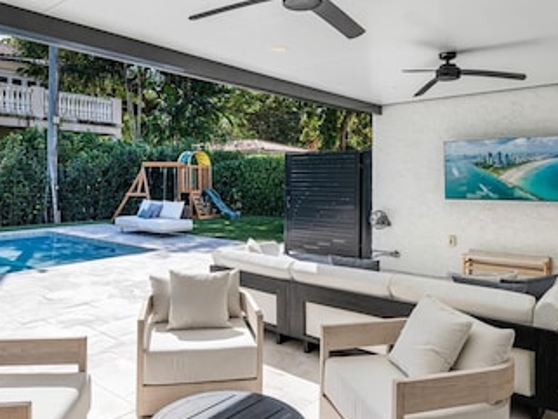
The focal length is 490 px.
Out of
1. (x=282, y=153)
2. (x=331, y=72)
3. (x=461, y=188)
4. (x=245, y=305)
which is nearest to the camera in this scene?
(x=245, y=305)

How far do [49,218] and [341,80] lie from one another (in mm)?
9237

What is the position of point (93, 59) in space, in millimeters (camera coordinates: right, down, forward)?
(-5917, -4760, 14928)

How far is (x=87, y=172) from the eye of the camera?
13.3 meters

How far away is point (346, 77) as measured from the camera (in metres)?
6.03

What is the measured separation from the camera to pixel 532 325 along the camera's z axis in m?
3.02

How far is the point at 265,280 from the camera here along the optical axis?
4242 mm

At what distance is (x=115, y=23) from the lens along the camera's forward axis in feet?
12.4

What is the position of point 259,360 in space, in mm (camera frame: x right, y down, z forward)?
(-128, 933, 3138)

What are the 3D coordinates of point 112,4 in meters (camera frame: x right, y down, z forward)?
(-1.20, -1.47, 3.34)

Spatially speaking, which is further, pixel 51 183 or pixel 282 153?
pixel 282 153

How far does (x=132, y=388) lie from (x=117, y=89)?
1429 centimetres

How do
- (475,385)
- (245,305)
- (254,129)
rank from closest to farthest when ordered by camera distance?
1. (475,385)
2. (245,305)
3. (254,129)

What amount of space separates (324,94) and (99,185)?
8.82 m

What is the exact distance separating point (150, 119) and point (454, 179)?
10761mm

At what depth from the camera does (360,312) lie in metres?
3.61

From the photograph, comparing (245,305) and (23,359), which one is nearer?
(23,359)

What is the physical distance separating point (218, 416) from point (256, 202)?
12710 mm

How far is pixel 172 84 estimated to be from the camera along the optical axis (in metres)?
14.5

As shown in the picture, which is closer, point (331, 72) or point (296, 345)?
point (296, 345)

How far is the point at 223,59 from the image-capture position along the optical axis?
5055mm

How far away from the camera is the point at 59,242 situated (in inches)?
418

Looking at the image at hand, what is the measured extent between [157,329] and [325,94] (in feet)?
15.5
